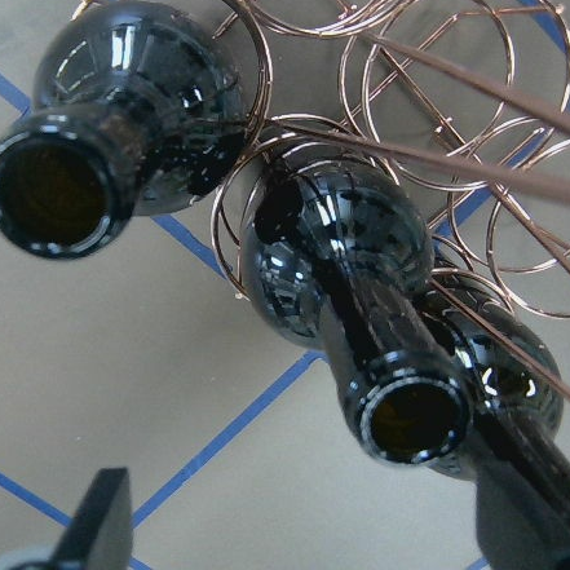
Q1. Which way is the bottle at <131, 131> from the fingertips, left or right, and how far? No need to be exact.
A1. 40 millimeters to the left

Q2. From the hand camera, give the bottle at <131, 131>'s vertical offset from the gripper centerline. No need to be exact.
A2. 90 millimeters up

